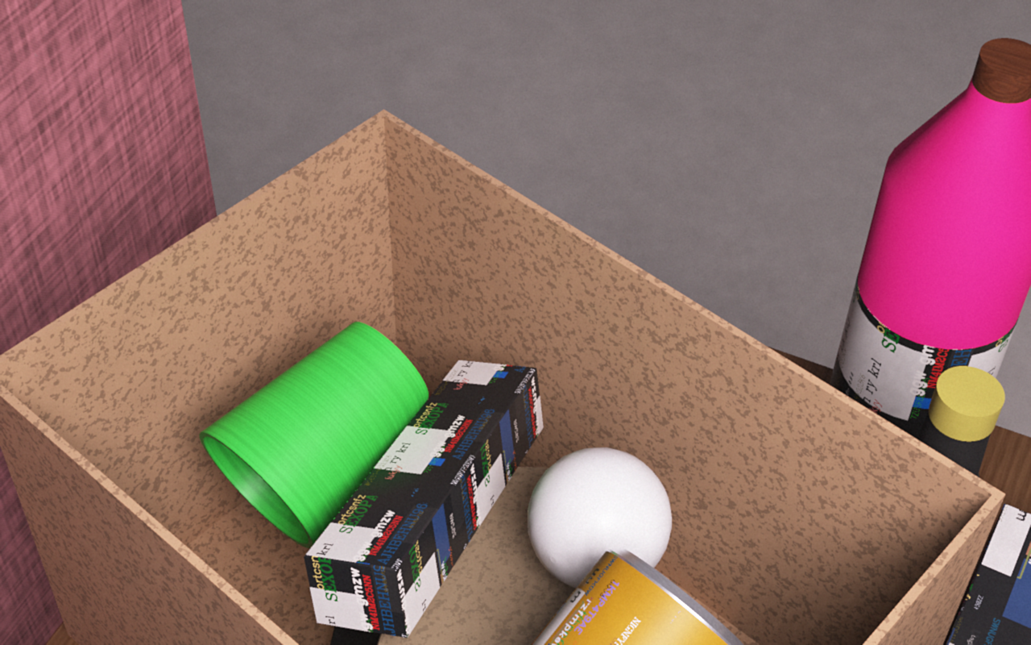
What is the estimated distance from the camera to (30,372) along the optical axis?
2.346ft

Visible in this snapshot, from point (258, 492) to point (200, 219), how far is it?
17.14 inches

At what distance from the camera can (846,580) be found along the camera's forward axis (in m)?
0.764

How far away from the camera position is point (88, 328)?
73.0 cm

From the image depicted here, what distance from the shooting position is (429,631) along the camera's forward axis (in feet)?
2.319

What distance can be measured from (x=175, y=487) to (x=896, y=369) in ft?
1.320

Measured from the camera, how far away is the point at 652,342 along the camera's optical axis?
2.517ft

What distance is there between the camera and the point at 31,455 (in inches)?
27.68

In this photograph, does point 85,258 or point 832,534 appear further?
point 85,258

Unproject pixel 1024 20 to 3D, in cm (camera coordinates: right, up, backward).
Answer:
(79.9, 47.4, -240.2)

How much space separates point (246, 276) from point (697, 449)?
25.3cm

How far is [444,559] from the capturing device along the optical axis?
71.3cm

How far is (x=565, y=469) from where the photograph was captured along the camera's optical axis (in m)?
0.692

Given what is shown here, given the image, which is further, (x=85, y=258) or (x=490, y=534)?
(x=85, y=258)

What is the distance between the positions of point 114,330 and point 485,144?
1.455m

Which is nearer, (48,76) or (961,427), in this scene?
(961,427)

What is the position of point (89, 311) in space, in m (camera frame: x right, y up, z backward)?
(-0.202, 0.005, -0.725)

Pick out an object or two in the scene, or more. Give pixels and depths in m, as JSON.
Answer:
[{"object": "cup", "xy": [317, 430], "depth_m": 0.738}, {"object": "ball", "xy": [597, 512], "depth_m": 0.675}]
